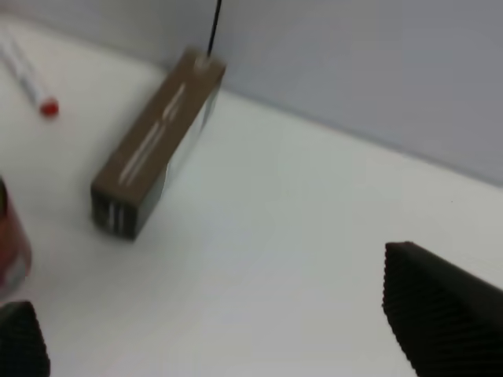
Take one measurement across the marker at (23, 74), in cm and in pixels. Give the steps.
Physical size ≈ 1.7 cm
Endpoints: (17, 79), (33, 68)
Size in the image = √((33 - 17)² + (79 - 68)²) = 19 px
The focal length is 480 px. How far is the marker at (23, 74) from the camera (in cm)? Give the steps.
Depth = focal length × physical size / size in the image = 480 × 1.7 / 19 = 42.9 cm
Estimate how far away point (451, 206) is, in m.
0.505
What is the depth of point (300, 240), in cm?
42.6
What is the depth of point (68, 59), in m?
0.450
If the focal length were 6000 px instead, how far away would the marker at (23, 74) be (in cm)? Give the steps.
Depth = focal length × physical size / size in the image = 6000 × 1.7 / 19 = 536.8 cm
